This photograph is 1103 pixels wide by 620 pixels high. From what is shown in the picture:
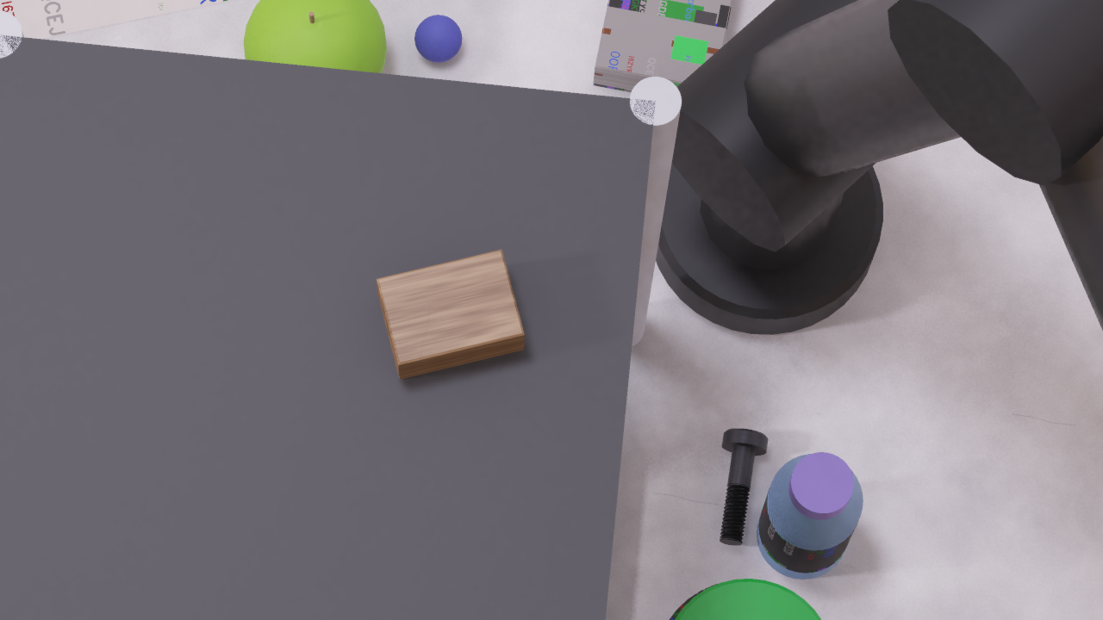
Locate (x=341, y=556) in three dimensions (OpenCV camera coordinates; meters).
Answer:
(-0.085, 0.099, 1.374)

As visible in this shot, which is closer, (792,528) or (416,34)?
(792,528)

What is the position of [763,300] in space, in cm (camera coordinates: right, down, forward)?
(10.7, -0.5, 172.0)

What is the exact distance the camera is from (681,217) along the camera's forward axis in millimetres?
1732

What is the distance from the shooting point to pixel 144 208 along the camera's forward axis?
1416 mm

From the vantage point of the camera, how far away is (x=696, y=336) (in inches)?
68.90

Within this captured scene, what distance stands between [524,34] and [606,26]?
1.99 inches

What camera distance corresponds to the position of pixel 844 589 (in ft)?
5.618

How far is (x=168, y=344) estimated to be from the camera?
55.08 inches

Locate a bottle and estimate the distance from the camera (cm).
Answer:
(809, 515), 162.2 cm

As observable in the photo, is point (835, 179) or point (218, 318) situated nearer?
point (218, 318)

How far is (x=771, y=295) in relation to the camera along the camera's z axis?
172.1 cm

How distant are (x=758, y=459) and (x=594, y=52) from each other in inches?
9.28

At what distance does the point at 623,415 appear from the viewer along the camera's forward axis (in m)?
1.394

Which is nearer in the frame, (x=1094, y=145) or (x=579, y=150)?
(x=1094, y=145)

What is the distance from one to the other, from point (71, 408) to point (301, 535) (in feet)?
0.354

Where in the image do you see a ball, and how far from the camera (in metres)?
(438,38), 1.770 metres

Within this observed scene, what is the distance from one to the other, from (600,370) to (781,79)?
0.611 feet

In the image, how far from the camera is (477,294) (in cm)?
138.5
